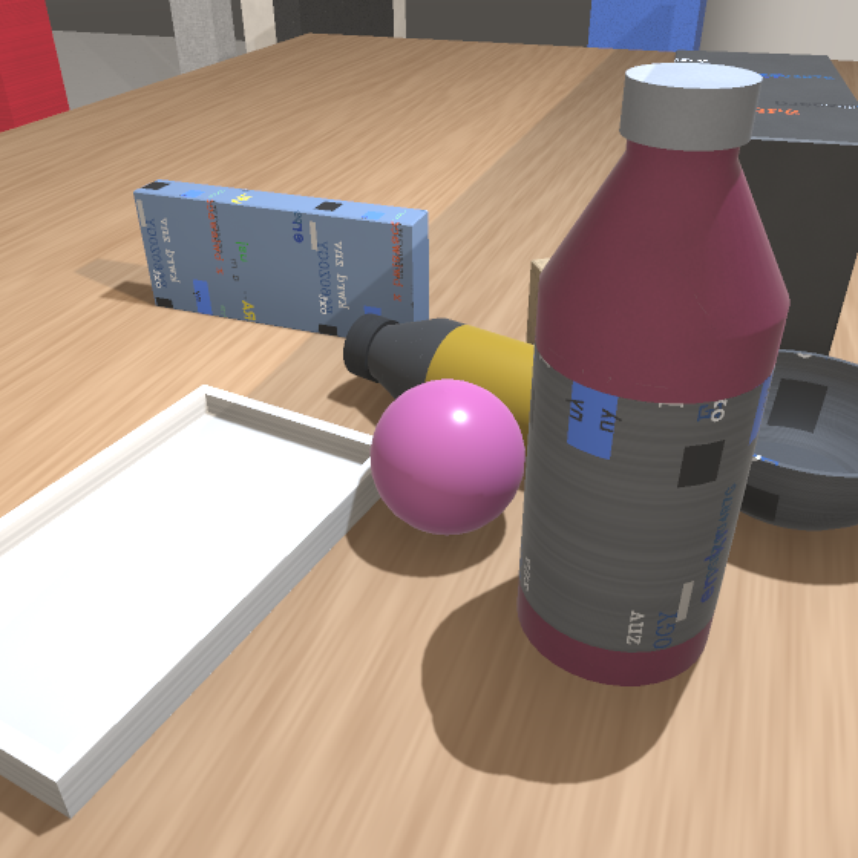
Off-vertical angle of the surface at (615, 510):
0°
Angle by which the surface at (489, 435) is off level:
48°
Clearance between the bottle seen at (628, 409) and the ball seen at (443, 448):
1.4 cm
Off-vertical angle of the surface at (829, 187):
0°
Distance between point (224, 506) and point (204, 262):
18.7 cm
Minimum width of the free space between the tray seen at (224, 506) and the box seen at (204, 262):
9.0 cm
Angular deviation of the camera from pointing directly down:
57°
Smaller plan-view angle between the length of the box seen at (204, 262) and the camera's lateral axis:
20°
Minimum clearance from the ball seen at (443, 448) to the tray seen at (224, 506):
0.3 cm
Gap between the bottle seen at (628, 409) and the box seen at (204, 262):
16.9 cm
